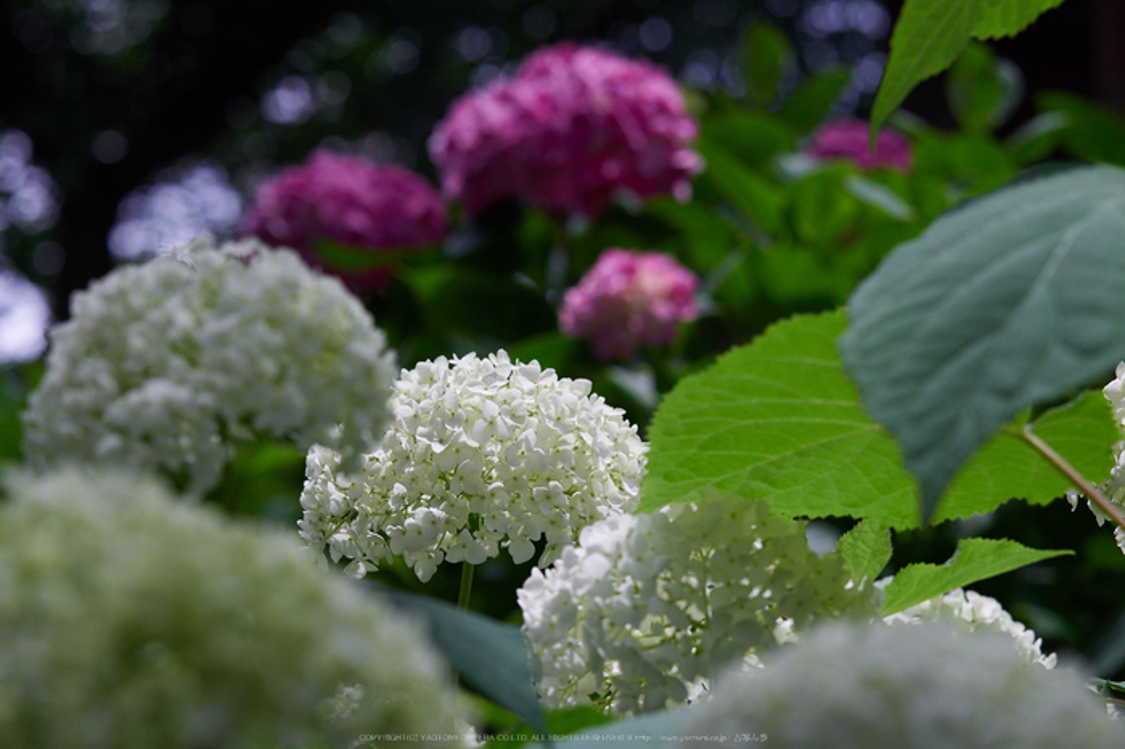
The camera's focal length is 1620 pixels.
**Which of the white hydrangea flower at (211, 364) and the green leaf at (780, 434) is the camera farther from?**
The green leaf is farther.

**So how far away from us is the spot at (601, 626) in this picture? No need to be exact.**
The camera is 76 centimetres from the spot at (601, 626).

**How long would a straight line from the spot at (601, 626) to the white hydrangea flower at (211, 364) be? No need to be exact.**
It's about 23 centimetres.

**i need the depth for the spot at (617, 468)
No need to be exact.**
That's 89 centimetres.

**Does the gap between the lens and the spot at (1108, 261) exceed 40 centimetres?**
Yes

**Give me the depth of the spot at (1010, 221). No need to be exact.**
About 69 centimetres.

